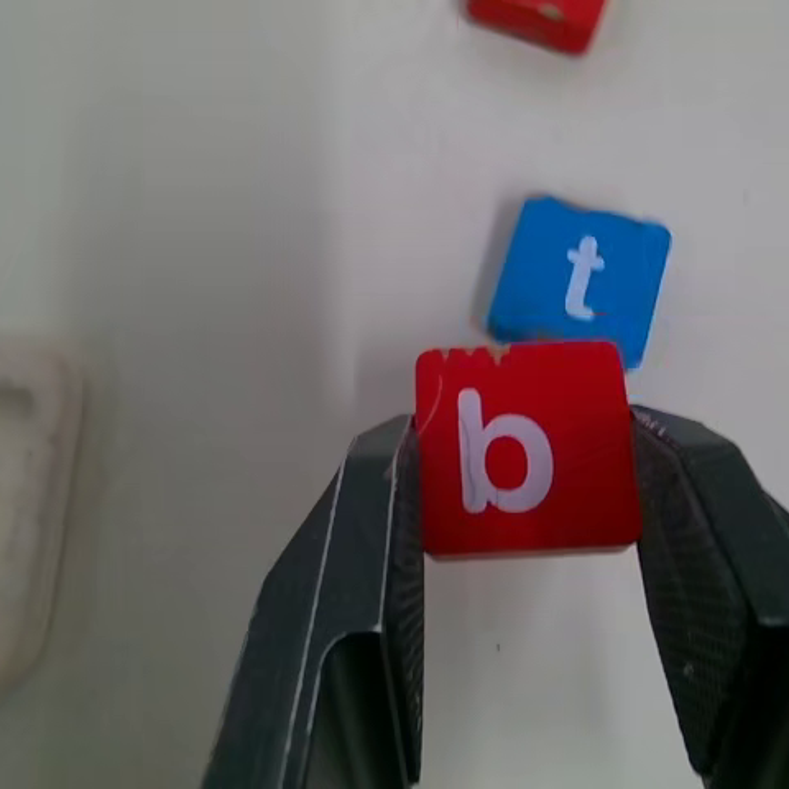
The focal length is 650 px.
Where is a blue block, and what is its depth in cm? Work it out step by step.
Pixel: (581, 278)
Endpoints: (504, 264), (656, 300)
Size in the image = sqrt((656 - 504)**2 + (300 - 264)**2) = 156 px
Real size ~ 3.2 cm
Distance = focal length * real size / size in the image = 650 * 3.2 / 156 = 13.3 cm
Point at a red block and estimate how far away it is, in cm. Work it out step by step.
Pixel: (526, 451)
Endpoints: (421, 455), (631, 442)
Size in the image = sqrt((631 - 421)**2 + (455 - 442)**2) = 210 px
Real size ~ 3.1 cm
Distance = focal length * real size / size in the image = 650 * 3.1 / 210 = 9.6 cm
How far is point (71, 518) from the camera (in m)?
0.118
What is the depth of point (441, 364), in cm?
9.8
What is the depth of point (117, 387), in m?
0.124
